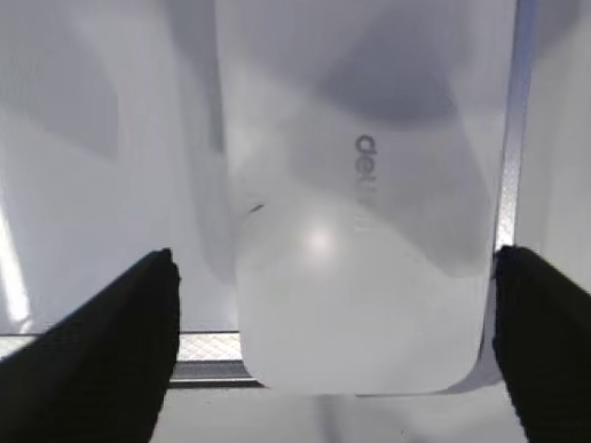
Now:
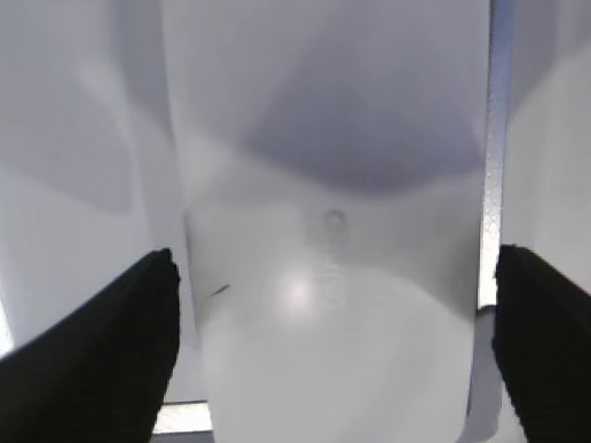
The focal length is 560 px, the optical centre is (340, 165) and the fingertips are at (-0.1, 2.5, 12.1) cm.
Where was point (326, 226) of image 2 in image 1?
[356, 151]
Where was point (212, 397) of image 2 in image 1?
[244, 324]
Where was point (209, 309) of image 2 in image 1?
[244, 230]
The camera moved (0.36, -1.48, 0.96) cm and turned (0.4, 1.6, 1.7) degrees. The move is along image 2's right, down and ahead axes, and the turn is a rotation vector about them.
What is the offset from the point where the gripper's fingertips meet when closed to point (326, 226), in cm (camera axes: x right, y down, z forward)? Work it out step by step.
Same point in image 1: (356, 151)
Lens distortion: small
With the camera's turn undone = (356, 151) rotated by (-0.4, -1.6, -1.7) degrees = (340, 155)
Parallax in y = 155 - 226 = -71 px
Pixels from centre = 155 - 165 = -10 px
Depth = (focal length · move down - pixels from centre · move ahead) / parallax = (560 · (-1.48) - (-10) · 0.96) / (-71) = (-828.8 - (-9.6)) / (-71) = -819.2 / (-71) = 11.5 cm
Right of the camera = (x - centre x) · depth / focal length = (326 - 340) · 11.5 / 560 = -0.3 cm
Down from the camera = (y - centre y) · depth / focal length = (226 - 165) · 11.5 / 560 = 1.3 cm
From the fingertips = (right, down, depth) - fingertips = (-0.3, 1.3, 11.5) - (-0.1, 2.5, 12.1) = (-0.2, -1.2, -0.6) cm
Between the fingers? maybe
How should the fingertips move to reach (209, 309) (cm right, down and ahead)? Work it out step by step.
Same point in image 1: (244, 230)
Lens distortion: small
With the camera's turn undone = (244, 230) rotated by (-0.4, -1.6, -1.7) degrees = (230, 237)
Parallax in y = 237 - 309 = -72 px
Pixels from centre = 237 - 165 = 72 px
Depth = (focal length · move down - pixels from centre · move ahead) / parallax = (560 · (-1.48) - 72 · 0.96) / (-72) = (-828.8 - 69.12) / (-72) = -897.92 / (-72) = 12.5 cm
Right of the camera = (x - centre x) · depth / focal length = (209 - 340) · 12.5 / 560 = -2.9 cm
Down from the camera = (y - centre y) · depth / focal length = (309 - 165) · 12.5 / 560 = 3.2 cm
From the fingertips = (right, down, depth) - fingertips = (-2.9, 3.2, 12.5) - (-0.1, 2.5, 12.1) = (-2.8, 0.7, 0.4) cm
Between the fingers? maybe
